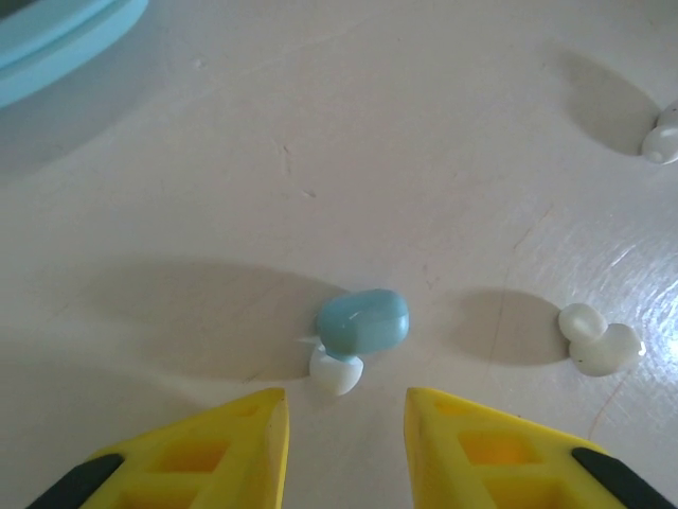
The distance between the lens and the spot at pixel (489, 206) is 5 in.
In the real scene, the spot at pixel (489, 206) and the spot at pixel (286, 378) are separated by 3 in, point to point.
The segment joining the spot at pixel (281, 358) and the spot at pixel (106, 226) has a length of 2 in.
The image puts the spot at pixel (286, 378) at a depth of 4 in.
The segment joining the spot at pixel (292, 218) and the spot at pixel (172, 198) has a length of 1 in.
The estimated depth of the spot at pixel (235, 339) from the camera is 4 in.
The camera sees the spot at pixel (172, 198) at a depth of 3 in.
